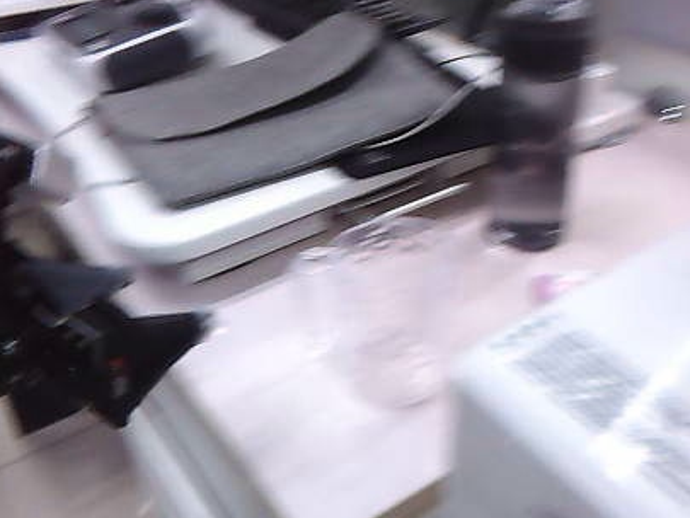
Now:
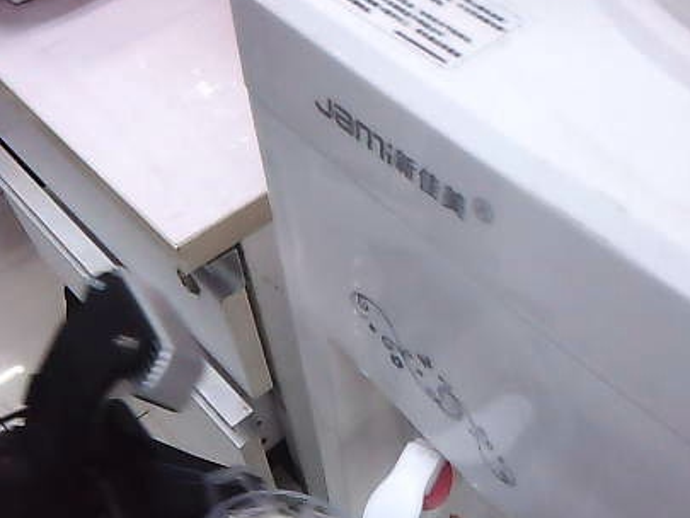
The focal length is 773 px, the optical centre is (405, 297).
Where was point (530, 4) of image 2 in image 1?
out of view
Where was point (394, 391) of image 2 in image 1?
out of view
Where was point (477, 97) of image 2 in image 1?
out of view
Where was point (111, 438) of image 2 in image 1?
out of view
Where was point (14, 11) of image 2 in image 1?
[185, 290]
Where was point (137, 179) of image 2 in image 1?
[280, 472]
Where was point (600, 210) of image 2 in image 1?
out of view
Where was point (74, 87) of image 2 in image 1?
[231, 370]
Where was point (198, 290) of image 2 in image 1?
out of view
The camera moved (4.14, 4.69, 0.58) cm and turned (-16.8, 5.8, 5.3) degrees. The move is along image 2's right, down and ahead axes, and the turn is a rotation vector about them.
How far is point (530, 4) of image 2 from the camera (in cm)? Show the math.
Same point in image 1: out of view, so can't triangulate
Depth ≈ 20.6 cm
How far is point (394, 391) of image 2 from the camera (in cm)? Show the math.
Same point in image 1: out of view, so can't triangulate
Depth ≈ 29.6 cm
